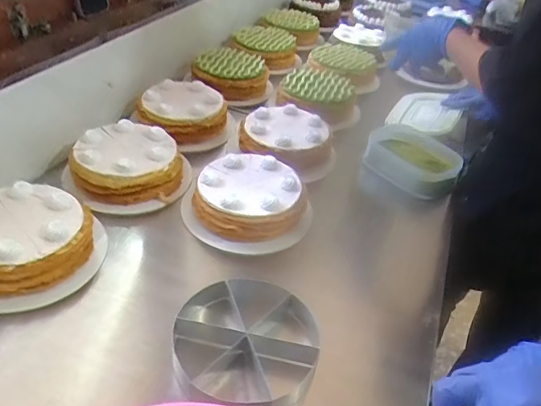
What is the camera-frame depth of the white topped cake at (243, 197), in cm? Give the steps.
Opposite edges: (191, 201), (308, 201)
Physical size parallel to the image plane ≈ 18.9 cm
Apparent size = 308 - 191 = 117 px
Focal length ≈ 470 px
Depth = focal length * physical size / apparent size = 470 * 18.9 / 117 = 75.9 cm
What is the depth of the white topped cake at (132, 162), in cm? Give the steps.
Opposite edges: (68, 161), (183, 161)
Physical size parallel to the image plane ≈ 19.5 cm
Apparent size = 183 - 68 = 115 px
Depth = focal length * physical size / apparent size = 470 * 19.5 / 115 = 79.7 cm
